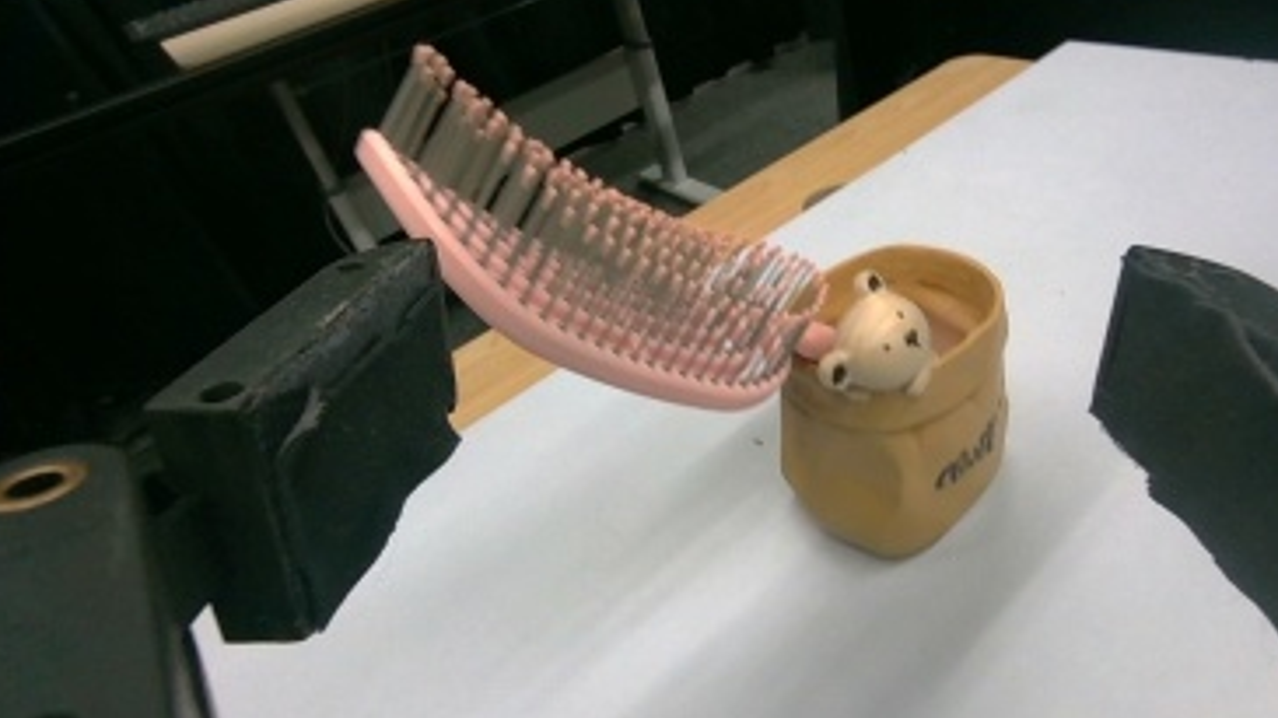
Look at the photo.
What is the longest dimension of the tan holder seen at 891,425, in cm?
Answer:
Around 10.9 cm, longest side.
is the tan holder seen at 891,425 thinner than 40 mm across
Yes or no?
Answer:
no
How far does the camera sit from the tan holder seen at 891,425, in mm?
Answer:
Maybe 227 mm.
